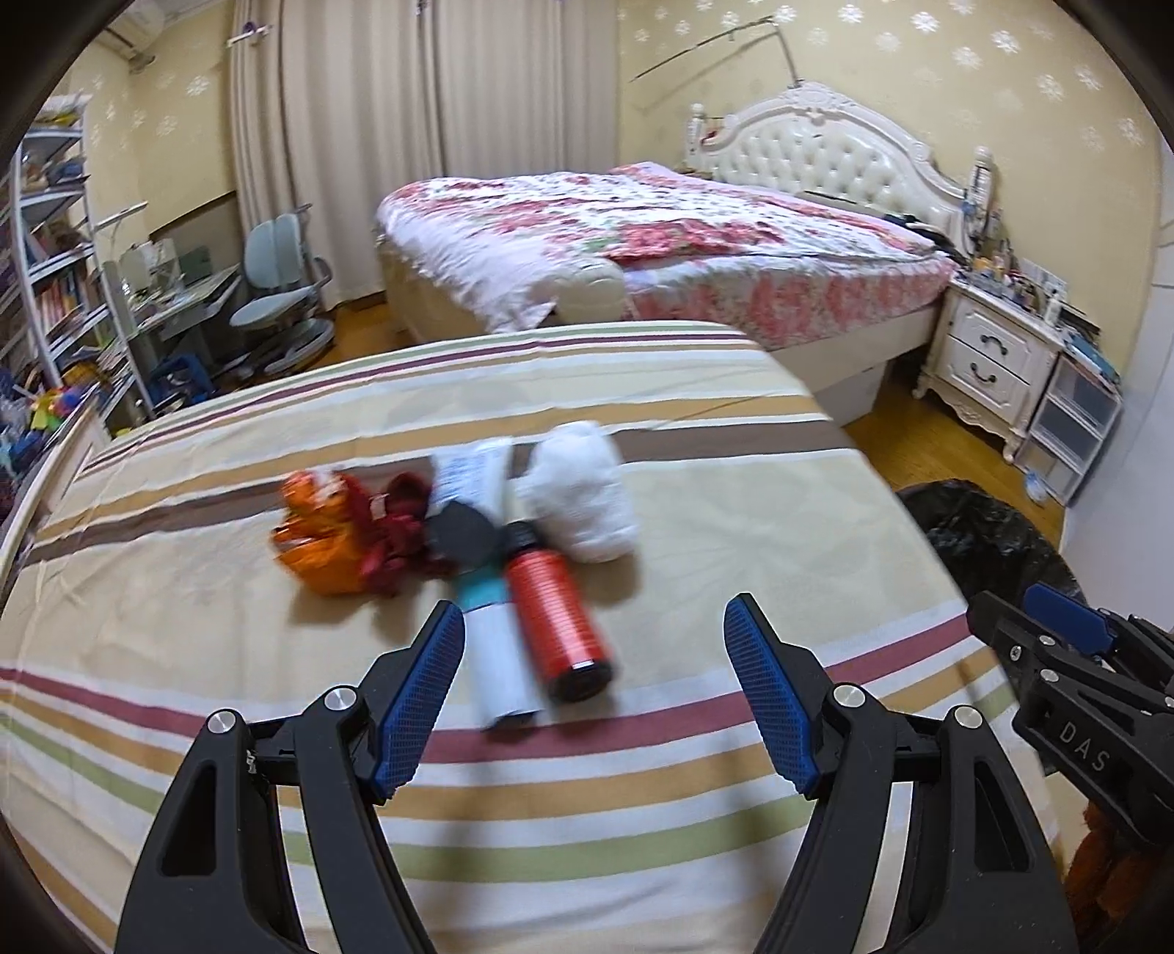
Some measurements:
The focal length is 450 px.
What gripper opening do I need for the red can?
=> approx. 0.8 in
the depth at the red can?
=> approx. 5.2 in
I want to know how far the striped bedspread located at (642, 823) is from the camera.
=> approx. 4.2 in
